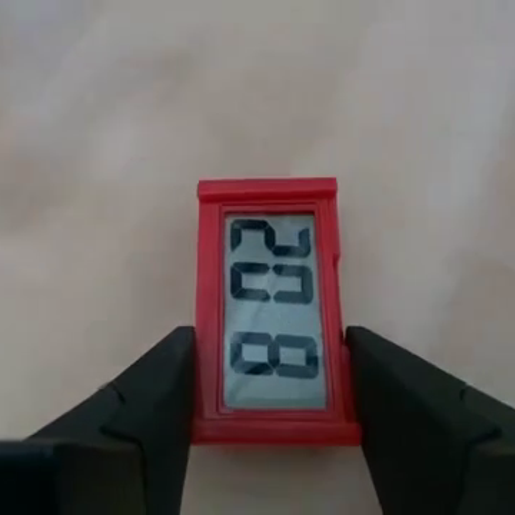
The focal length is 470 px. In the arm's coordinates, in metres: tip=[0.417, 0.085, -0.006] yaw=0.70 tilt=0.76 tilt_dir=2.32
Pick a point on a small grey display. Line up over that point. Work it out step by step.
Small grey display: pixel (273, 372)
Going straight down, the gripper lands at: (268, 343)
Gap right in the image ≈ 0.000 m
Gap up in the image ≈ -0.011 m
Image right, in the arm's axes = (cos(yaw), sin(yaw)) = (cos(0.70), sin(0.70)) = (0.765, 0.644)
Image up, in the arm's axes = (-sin(yaw), cos(yaw)) = (-0.644, 0.765)
Move = gap right * image right + gap up * image up = 0.000 * (0.765, 0.644) + (-0.011) * (-0.644, 0.765) = (0.007, -0.008) m
Target = tip + move = (0.417, 0.085) + (0.007, -0.008) = (0.424, 0.077) m
Length of the move = sqrt(0.007^2 + (-0.008)^2) = 0.011 m
Lined up to begin with (within 0.02 m)? 0.011 < 0.02, so yes
